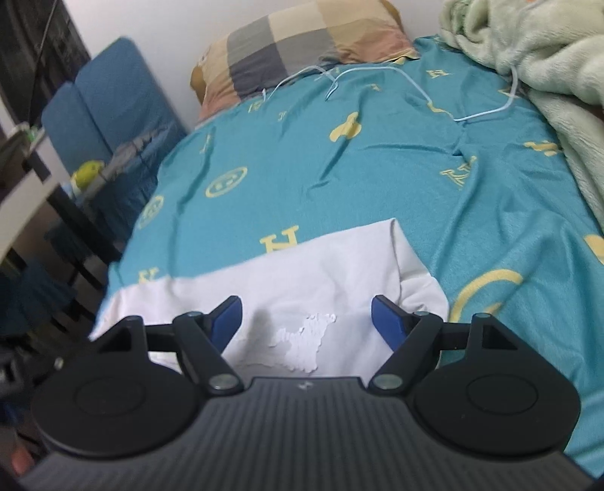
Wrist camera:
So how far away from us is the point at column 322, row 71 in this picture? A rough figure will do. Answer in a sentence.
That's 695mm.

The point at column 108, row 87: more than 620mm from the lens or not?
Yep

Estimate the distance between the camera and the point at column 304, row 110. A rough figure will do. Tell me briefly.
516mm.

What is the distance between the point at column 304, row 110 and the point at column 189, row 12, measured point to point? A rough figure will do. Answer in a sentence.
They're about 884mm apart.

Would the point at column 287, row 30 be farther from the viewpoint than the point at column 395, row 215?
Yep

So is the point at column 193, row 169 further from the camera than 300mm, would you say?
Yep

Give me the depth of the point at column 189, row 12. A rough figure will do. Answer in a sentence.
The depth is 807mm.

